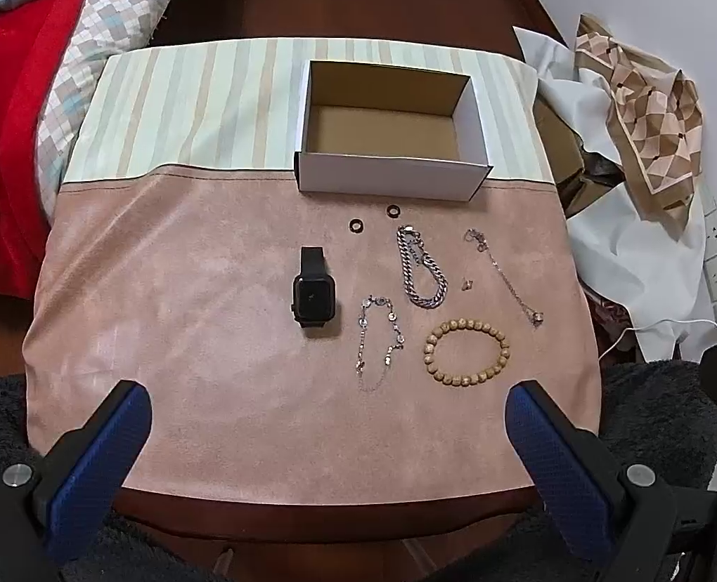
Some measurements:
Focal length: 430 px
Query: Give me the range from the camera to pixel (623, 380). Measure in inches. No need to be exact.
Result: 16
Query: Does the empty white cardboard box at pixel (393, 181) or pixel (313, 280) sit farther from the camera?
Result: empty white cardboard box at pixel (393, 181)
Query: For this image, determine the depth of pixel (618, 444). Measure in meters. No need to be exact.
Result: 0.34
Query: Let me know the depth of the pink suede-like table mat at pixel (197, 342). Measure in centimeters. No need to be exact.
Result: 37
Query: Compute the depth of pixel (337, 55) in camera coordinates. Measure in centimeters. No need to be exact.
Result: 49
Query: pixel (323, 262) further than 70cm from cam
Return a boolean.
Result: false
